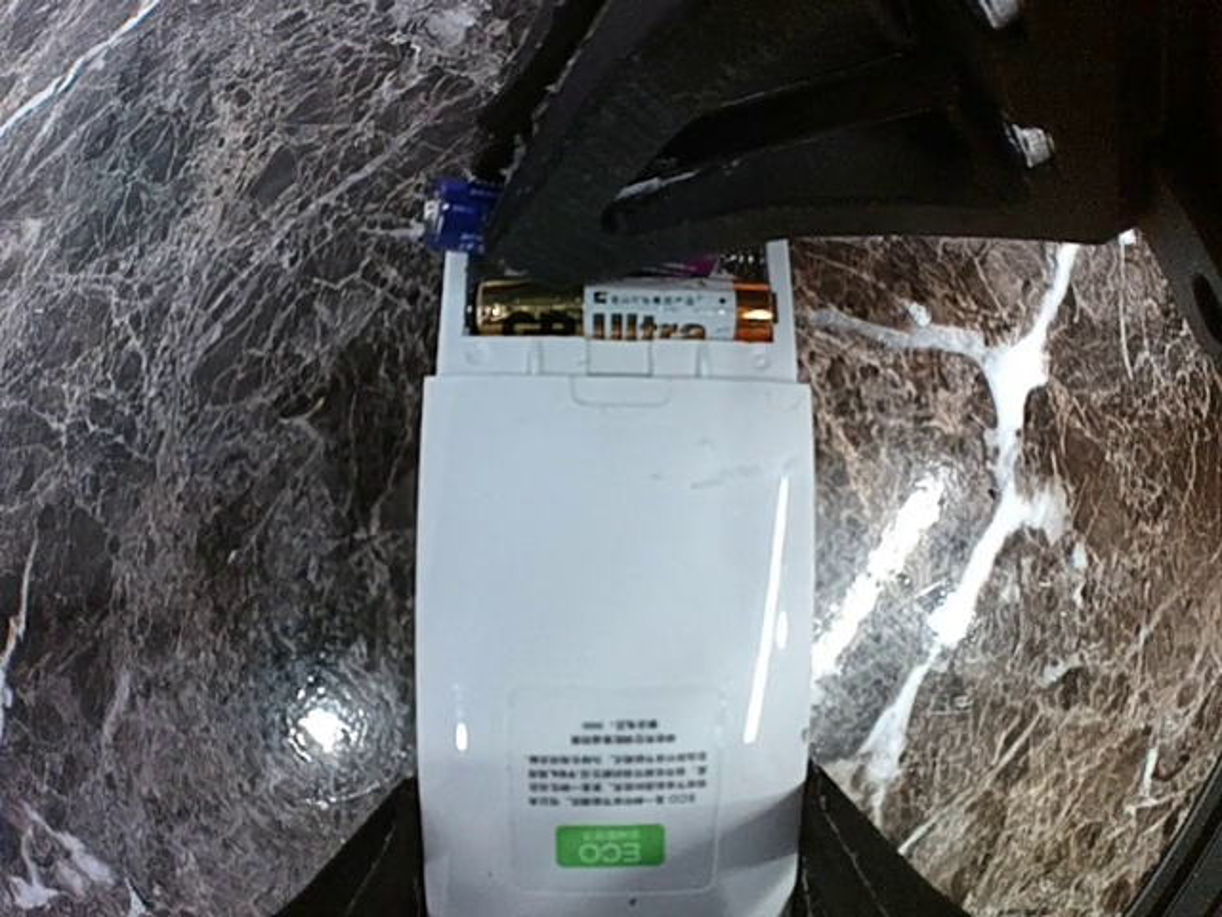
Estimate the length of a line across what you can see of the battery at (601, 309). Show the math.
True size ~ 4.3 cm
Opposite edges: (476, 308), (774, 312)
Size in pixels = sqrt((774 - 476)**2 + (312 - 308)**2) = 298 px
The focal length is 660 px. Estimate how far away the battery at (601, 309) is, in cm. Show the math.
Depth = focal length * true size / size in pixels = 660 * 4.3 / 298 = 9.5 cm
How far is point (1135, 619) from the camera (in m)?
0.10
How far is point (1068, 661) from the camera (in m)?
0.10
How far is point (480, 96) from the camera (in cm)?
11.1
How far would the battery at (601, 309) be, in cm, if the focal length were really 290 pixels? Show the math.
Depth = focal length * true size / size in pixels = 290 * 4.3 / 298 = 4.2 cm
